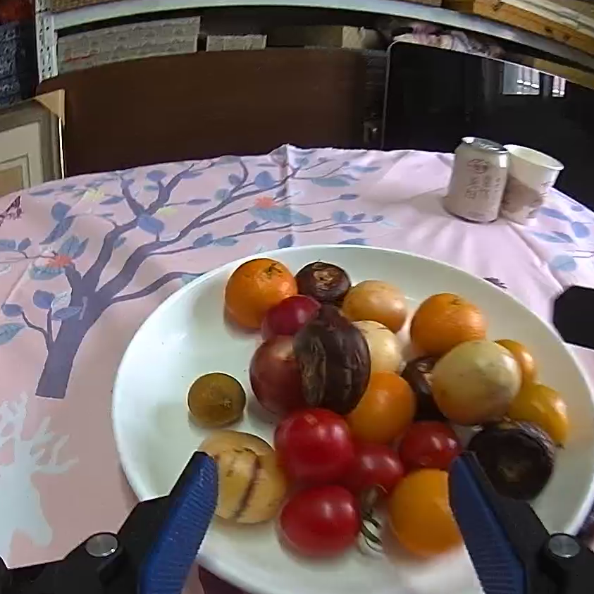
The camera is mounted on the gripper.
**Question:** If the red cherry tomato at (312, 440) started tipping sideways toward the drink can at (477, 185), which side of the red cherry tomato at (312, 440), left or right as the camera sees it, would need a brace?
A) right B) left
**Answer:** A

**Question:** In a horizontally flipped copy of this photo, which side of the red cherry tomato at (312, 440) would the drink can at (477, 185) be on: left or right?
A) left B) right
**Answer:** A

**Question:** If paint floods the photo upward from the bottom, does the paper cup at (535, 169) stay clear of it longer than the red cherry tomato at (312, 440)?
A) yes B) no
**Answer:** A

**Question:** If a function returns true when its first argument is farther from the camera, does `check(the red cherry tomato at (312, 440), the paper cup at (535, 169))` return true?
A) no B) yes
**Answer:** A

